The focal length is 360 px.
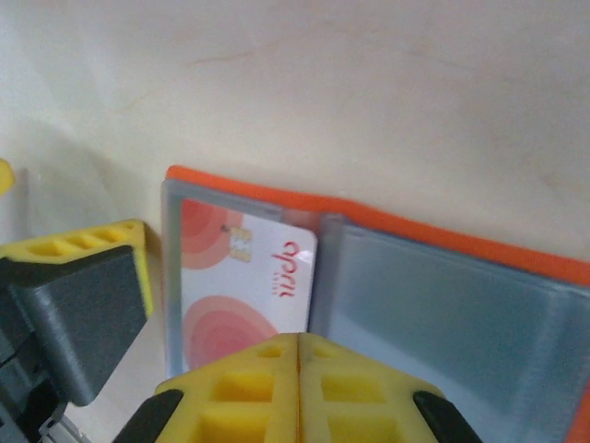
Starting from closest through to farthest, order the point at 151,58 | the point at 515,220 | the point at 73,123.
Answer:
the point at 515,220 → the point at 151,58 → the point at 73,123

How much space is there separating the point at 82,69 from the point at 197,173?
0.251 ft

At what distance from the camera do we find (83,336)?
11.4cm

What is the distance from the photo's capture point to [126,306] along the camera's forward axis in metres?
0.132

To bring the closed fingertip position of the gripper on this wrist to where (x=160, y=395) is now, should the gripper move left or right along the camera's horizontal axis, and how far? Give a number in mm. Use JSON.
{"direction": "left", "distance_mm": 25}

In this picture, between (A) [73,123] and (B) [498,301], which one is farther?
(A) [73,123]

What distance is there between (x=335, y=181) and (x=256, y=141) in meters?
0.031

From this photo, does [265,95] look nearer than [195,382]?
No

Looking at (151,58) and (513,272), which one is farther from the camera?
(151,58)

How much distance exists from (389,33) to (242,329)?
0.366ft

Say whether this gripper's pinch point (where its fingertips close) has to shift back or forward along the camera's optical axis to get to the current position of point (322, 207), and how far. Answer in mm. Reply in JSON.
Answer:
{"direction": "forward", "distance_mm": 22}

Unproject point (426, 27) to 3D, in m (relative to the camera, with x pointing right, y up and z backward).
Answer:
(0.033, 0.049, -0.090)

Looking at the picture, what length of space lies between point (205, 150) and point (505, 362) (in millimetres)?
116

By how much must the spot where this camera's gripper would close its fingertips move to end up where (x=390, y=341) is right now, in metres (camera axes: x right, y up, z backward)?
(0.029, -0.004, -0.018)

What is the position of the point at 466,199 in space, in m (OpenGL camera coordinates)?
(0.046, 0.006, -0.095)

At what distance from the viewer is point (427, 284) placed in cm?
10.3

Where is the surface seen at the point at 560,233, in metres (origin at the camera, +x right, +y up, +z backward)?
(0.064, -0.003, -0.086)

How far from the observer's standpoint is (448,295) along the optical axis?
101 millimetres

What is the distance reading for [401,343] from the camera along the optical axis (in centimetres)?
11.0

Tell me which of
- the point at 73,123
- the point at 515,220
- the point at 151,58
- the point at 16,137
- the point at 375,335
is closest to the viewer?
the point at 515,220

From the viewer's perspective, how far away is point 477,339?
10.0 cm

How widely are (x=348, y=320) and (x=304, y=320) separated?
0.016 metres

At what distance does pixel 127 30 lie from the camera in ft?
0.456

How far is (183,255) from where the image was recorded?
0.149m

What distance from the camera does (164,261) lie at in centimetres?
15.7

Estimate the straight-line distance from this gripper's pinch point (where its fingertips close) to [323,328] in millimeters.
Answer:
31
